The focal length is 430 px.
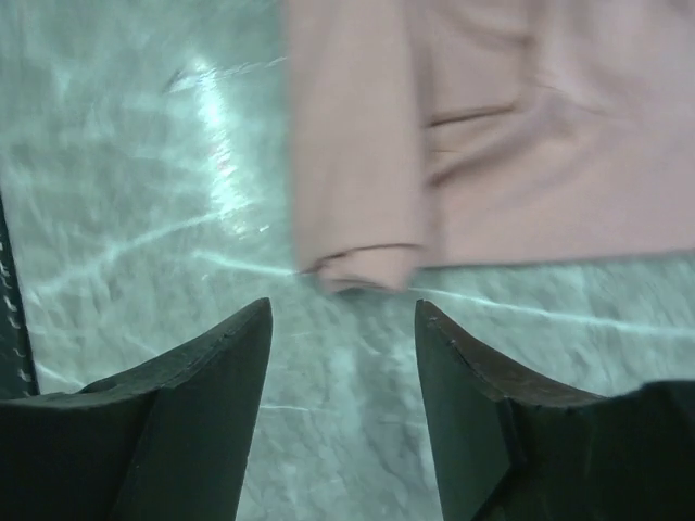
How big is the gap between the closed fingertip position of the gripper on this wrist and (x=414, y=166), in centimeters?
7.9

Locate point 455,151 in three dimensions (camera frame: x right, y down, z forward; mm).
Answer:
(54, -58, 231)

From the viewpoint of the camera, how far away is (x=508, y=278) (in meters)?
0.239

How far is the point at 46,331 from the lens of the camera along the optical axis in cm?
24.3

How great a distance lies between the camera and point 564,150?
22.9cm

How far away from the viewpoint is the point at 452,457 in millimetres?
91

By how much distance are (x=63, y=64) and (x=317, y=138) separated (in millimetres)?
169

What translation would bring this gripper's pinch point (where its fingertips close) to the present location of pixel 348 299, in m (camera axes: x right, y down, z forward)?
(0.001, 0.004, 0.091)

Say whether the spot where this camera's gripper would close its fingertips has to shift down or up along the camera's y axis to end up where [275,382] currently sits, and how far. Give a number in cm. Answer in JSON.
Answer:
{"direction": "down", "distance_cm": 5.2}

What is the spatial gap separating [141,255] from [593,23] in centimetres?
28.2

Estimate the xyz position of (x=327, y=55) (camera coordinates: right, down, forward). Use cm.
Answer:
(-1.4, -9.9, 20.8)

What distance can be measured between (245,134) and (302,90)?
4.8 cm

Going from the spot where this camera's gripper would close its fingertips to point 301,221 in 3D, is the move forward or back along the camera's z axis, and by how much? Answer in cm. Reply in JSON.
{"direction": "forward", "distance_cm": 6.7}

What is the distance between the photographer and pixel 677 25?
0.765 feet

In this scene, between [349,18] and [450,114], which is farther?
[450,114]

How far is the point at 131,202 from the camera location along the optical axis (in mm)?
245

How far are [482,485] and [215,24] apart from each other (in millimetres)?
270

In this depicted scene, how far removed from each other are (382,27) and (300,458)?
23.0 cm

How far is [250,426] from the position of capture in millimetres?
123

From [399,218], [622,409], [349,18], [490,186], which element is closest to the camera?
[622,409]

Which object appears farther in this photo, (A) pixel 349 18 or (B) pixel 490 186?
(B) pixel 490 186

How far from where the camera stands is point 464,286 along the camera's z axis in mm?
239

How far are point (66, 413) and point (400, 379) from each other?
0.206 meters

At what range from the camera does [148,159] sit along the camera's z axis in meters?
0.246

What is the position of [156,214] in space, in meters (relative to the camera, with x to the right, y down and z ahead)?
(-0.115, -0.025, 0.244)

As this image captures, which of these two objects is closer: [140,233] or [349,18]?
[349,18]

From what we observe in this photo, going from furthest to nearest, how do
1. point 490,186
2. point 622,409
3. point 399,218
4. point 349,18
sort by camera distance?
1. point 490,186
2. point 349,18
3. point 399,218
4. point 622,409
